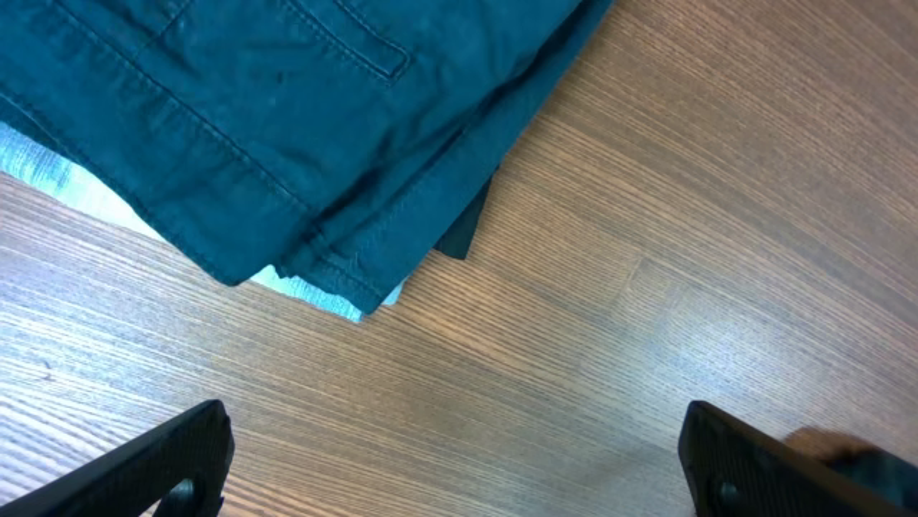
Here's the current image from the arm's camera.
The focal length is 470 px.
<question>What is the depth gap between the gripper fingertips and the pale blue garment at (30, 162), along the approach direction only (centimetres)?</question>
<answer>~12.5 centimeters</answer>
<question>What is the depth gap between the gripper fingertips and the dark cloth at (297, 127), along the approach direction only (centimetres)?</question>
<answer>~9.4 centimeters</answer>
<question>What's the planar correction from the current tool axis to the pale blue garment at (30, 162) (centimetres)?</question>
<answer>left by 18.5 centimeters / up by 2.2 centimeters</answer>
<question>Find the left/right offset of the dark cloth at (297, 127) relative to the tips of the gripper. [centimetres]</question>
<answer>left by 5.6 centimeters</answer>
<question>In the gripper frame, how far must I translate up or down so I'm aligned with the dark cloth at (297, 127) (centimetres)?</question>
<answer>up by 4.3 centimeters</answer>
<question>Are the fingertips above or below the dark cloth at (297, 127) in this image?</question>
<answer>below</answer>
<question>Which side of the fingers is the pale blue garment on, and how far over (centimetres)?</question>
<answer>left by 18.5 centimeters</answer>
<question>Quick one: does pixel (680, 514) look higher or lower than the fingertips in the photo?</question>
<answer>lower</answer>
